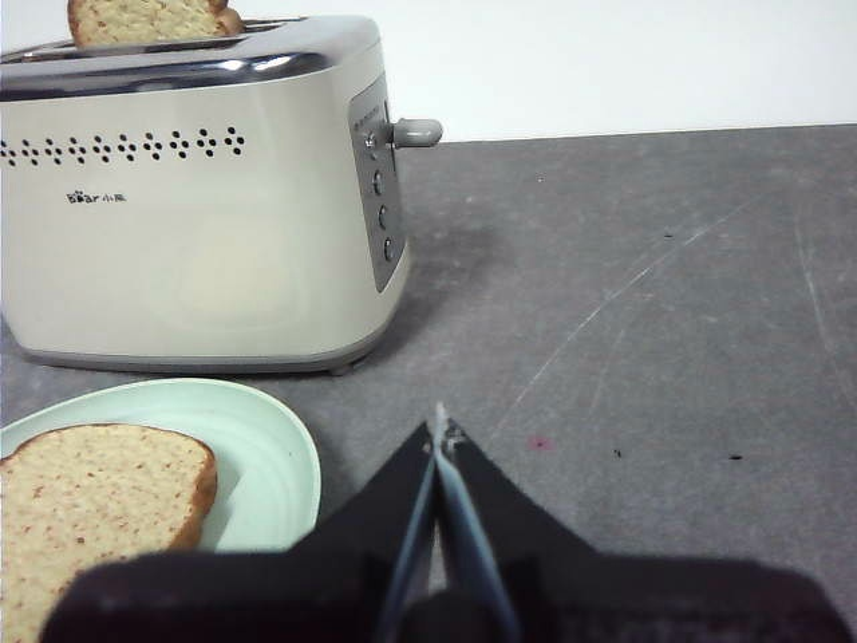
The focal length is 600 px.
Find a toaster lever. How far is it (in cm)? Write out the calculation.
Pixel: (415, 130)
Edge pixels: (393, 133), (442, 133)
Size in pixels = 442 - 393 = 49 px
Actual size ≈ 3.1 cm
Depth = focal length × actual size / size in pixels = 600 × 3.1 / 49 = 38.0 cm
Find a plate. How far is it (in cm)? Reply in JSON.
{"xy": [275, 462], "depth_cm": 29.6}
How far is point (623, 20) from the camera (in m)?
0.661
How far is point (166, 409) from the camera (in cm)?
32.6
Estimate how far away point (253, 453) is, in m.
0.305
